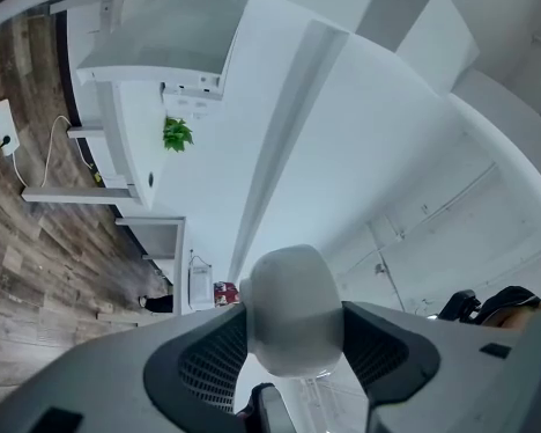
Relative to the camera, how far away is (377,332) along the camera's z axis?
6.1 centimetres

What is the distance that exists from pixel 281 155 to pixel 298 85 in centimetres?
50.3

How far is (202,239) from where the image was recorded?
2.13 m

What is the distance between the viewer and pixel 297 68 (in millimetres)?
773

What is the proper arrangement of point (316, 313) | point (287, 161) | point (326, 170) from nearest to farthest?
point (316, 313) → point (287, 161) → point (326, 170)

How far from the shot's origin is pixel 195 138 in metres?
1.05

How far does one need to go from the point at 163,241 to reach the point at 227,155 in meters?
1.43

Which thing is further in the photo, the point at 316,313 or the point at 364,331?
the point at 316,313

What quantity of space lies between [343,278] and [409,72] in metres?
2.86

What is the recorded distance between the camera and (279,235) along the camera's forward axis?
6.769 ft

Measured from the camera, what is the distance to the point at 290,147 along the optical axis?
1097 mm

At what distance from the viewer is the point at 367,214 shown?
201.0 centimetres

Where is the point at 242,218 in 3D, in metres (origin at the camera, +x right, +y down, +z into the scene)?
(-0.307, 0.019, 1.896)

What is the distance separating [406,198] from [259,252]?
6.661 ft

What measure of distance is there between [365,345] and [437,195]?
2.13m

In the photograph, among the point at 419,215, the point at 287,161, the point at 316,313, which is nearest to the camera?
the point at 316,313

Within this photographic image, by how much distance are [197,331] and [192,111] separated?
82.6cm

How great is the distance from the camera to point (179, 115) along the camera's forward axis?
0.73 metres

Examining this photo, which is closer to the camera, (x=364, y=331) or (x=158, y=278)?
(x=364, y=331)

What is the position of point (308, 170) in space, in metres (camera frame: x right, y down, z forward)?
(0.274, -0.342, 1.246)

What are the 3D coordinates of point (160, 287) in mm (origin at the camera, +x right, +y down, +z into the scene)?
(-2024, 1270, 2848)

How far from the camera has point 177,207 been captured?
1.58 meters

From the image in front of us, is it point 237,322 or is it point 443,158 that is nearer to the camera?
point 237,322
